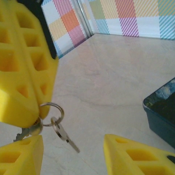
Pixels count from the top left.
camera range to the starry tin at (170, 105): 224 millimetres
required lateral move for the starry tin at (170, 105): Right
